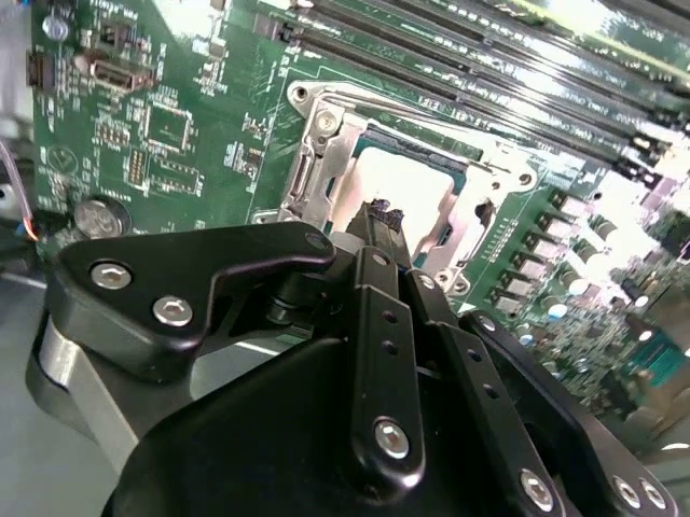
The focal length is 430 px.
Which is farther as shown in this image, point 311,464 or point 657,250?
point 657,250

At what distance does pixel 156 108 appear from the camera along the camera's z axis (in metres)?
0.16

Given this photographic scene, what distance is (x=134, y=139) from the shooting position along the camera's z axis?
16.8 centimetres

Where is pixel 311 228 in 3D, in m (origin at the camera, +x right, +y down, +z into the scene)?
(-0.009, -0.007, 0.117)

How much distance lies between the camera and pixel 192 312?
0.07 meters

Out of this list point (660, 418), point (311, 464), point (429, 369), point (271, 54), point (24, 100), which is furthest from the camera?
point (660, 418)

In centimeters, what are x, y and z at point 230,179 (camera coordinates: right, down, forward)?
(-4.7, -3.2, 17.5)

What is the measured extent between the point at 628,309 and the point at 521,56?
0.435 feet

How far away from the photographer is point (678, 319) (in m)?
0.18

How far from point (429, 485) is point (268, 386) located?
30 millimetres

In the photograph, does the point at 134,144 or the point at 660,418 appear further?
the point at 660,418

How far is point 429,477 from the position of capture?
0.07 m

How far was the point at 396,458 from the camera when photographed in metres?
0.06

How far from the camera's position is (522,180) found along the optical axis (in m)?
0.17

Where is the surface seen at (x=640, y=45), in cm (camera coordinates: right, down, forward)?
(10.1, -7.2, 14.4)

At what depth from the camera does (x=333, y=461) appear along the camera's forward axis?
0.06m

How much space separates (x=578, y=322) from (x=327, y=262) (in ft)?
0.51

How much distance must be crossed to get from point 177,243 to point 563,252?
0.16 m

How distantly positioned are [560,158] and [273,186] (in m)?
0.11

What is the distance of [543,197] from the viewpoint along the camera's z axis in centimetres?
17.4

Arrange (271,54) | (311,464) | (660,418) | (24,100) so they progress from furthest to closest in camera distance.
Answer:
1. (660,418)
2. (24,100)
3. (271,54)
4. (311,464)

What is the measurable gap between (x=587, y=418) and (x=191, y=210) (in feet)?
0.52

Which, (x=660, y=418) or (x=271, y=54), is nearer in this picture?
(x=271, y=54)
